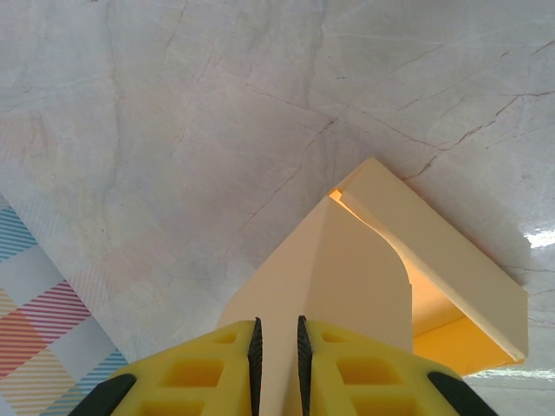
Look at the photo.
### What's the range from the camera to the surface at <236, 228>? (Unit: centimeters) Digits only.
27.3

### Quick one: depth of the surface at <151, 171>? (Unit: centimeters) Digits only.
30.3

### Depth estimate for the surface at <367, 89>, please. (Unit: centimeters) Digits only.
16.7

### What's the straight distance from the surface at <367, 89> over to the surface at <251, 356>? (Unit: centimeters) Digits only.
14.0

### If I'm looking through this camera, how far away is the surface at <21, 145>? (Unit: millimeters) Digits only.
447

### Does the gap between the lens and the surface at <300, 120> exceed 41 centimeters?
no

